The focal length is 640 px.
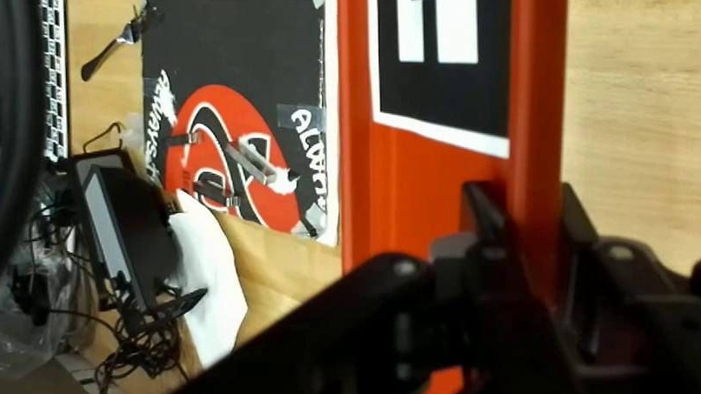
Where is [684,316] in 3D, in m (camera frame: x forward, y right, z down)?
(0.096, 0.052, 0.019)

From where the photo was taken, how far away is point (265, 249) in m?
0.577

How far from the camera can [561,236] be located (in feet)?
0.462

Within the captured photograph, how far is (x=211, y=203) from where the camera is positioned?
61.9cm

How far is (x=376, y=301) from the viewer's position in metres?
0.110

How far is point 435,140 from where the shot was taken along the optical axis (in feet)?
0.648

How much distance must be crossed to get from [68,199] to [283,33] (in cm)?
40.2

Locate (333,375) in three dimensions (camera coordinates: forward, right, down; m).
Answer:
(0.099, -0.002, 0.027)

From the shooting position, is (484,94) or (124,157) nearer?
(484,94)

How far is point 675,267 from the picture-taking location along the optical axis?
316 millimetres

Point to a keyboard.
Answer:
[50,47]

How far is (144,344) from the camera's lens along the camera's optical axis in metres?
0.738

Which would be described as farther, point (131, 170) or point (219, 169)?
point (131, 170)

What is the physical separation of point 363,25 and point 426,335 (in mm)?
149

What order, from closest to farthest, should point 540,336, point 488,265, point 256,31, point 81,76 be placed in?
point 540,336
point 488,265
point 256,31
point 81,76

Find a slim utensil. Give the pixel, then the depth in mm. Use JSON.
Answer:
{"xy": [108, 51], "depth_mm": 751}

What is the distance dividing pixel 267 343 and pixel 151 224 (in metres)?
0.603

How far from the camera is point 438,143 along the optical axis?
0.645 ft

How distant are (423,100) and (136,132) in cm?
56.5

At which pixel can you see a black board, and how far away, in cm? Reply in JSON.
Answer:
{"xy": [234, 22], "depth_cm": 55.2}
